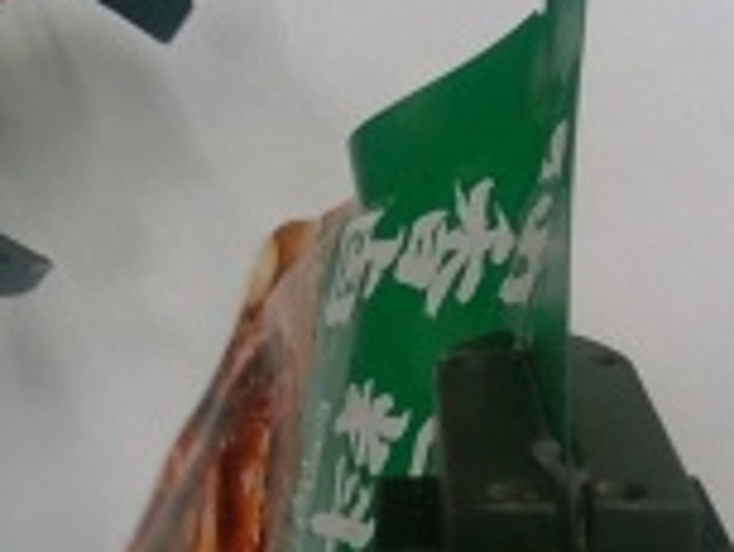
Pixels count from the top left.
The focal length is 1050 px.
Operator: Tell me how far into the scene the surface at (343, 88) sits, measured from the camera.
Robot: 361 mm
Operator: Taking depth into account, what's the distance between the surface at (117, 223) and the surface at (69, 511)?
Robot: 97 mm
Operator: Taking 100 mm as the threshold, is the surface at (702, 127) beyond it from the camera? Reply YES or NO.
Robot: YES
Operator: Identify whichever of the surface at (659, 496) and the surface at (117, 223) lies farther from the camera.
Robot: The surface at (117, 223)
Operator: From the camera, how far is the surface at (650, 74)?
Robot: 348 mm
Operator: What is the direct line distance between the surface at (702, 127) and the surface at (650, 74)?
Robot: 28 mm
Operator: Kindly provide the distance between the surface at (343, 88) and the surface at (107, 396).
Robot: 131 mm
